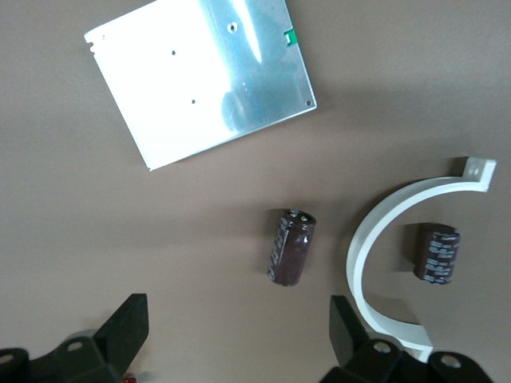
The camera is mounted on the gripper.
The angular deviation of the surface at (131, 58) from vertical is 89°.
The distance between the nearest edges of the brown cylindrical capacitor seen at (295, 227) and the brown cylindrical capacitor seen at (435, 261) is 3.7 inches.
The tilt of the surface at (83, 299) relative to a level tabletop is 0°.
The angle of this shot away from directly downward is 17°.
